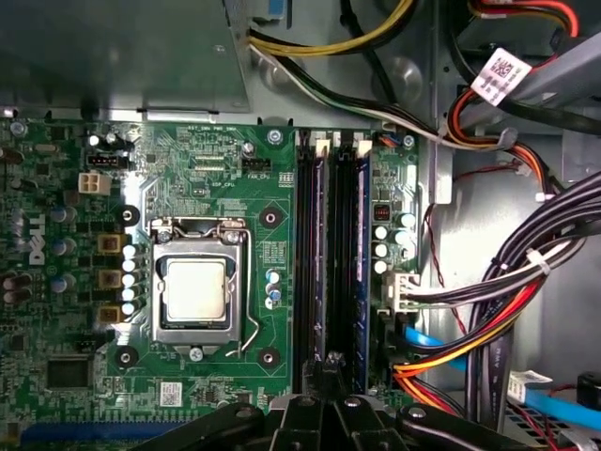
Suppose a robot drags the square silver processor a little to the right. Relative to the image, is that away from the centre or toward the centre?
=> Toward the centre
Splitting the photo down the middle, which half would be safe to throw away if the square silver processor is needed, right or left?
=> Right
